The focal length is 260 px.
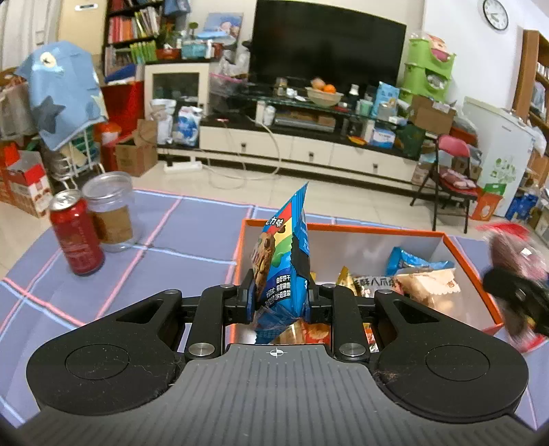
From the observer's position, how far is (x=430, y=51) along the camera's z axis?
4.286ft

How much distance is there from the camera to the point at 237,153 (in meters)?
1.506

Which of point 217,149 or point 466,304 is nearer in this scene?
point 466,304

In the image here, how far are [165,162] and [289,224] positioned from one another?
5.386ft

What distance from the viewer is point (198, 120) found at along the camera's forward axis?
1.465 meters

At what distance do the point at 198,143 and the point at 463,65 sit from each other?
2.239 m

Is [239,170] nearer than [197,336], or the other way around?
[197,336]

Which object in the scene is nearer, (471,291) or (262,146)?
(471,291)

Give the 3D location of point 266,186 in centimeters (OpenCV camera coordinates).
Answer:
(-7.3, -15.8, 142.8)

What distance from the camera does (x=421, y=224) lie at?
1.322 metres

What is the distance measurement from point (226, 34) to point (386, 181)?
156.5cm

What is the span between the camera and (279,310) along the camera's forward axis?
10.5cm

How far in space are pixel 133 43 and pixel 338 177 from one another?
191.7cm

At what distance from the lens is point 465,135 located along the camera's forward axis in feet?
4.514

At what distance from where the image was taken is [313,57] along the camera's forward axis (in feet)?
4.721

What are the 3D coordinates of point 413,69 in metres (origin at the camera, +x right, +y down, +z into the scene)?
(0.979, -1.064, 1.457)

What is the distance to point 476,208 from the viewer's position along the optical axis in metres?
1.423
